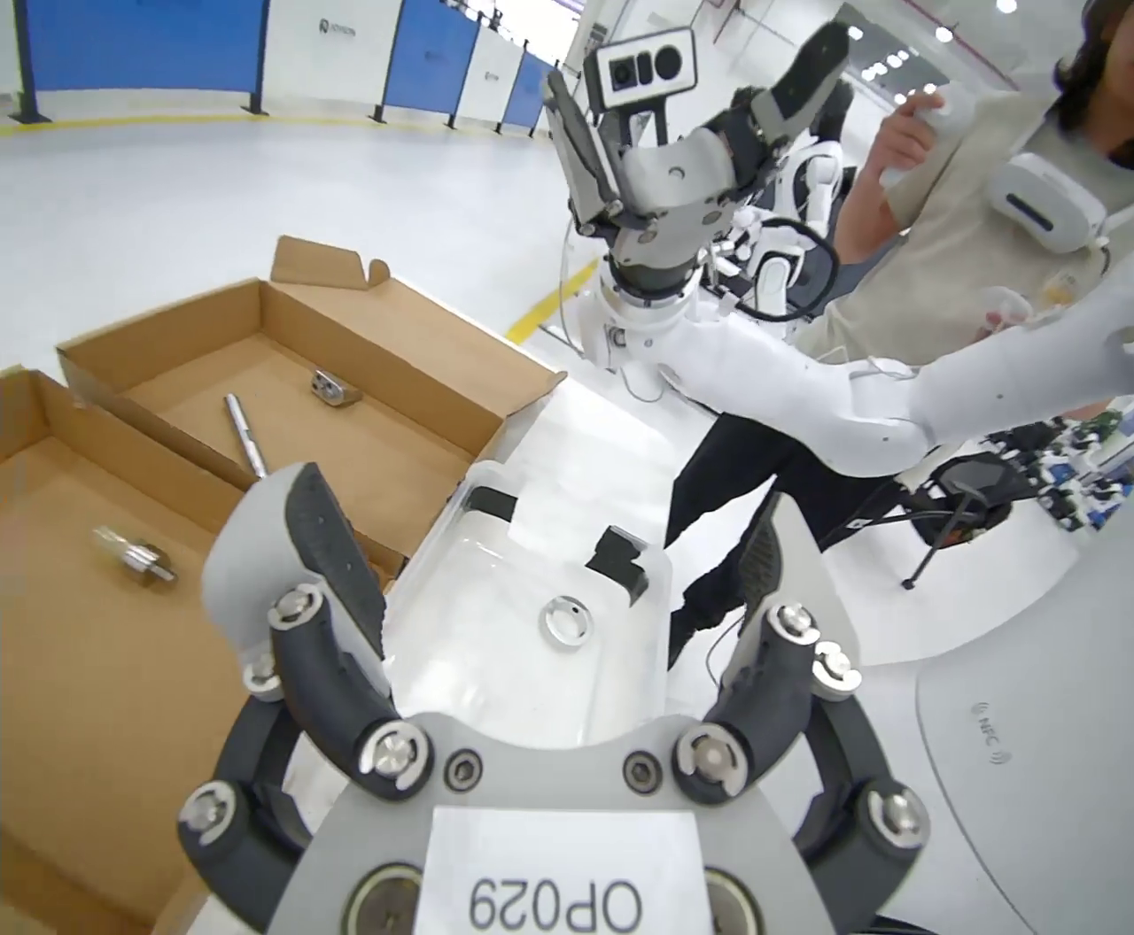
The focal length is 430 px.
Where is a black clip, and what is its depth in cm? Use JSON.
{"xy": [620, 561], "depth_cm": 39.1}
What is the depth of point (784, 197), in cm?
180.3
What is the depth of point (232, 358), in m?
0.441
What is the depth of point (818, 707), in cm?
7.5
